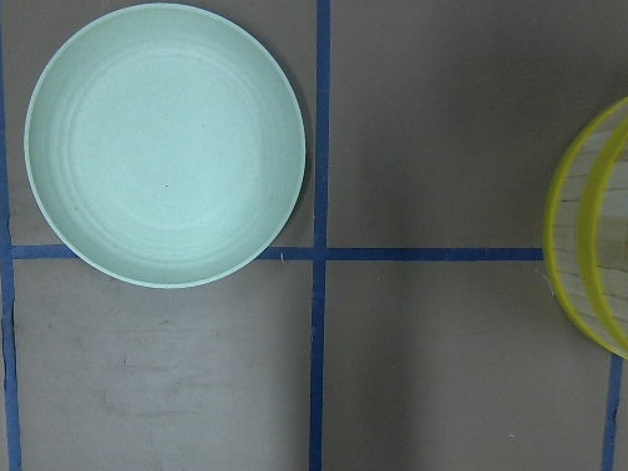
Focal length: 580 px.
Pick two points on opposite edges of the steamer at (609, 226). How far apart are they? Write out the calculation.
Physical size ≈ 18.3 cm
Opposite edges: (609, 107), (609, 352)
Apparent size = 352 - 107 = 245 px
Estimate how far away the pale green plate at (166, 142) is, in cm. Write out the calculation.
Physical size ≈ 20.1 cm
Opposite edges: (24, 145), (305, 145)
Apparent size = 305 - 24 = 281 px
Depth = focal length * physical size / apparent size = 580 * 20.1 / 281 = 41.5 cm
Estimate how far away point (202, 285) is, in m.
0.452
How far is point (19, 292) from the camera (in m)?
0.450
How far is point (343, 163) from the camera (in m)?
0.443
